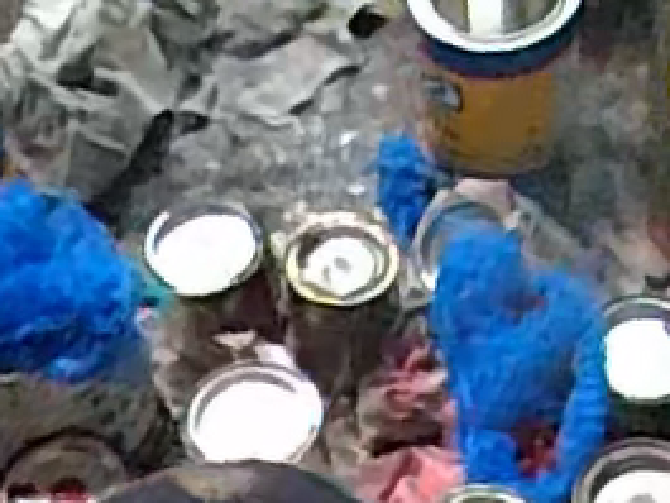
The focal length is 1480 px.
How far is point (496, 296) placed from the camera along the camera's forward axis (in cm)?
82.7

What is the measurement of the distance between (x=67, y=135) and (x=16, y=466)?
0.737 ft

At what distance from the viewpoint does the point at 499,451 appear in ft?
2.638

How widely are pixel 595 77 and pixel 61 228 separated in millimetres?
396

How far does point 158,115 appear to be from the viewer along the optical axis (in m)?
0.985

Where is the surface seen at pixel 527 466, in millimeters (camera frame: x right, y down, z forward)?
(104, 117, 798)

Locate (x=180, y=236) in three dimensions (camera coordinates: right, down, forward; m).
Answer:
(-0.088, -0.008, 0.892)

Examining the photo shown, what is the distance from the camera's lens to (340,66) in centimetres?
105.0

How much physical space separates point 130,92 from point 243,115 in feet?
0.297

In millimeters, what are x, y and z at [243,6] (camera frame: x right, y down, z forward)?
(-62, -172, 1078)

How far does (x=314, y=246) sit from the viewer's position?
34.02 inches

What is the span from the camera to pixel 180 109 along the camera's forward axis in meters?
1.028

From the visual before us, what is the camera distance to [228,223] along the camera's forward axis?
0.886 metres

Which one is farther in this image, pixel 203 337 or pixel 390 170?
pixel 390 170

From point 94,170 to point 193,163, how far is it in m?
0.062

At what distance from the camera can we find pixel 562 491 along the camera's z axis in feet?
2.508

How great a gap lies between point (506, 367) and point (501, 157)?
8.08 inches

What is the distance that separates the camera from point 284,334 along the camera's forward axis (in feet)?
2.871
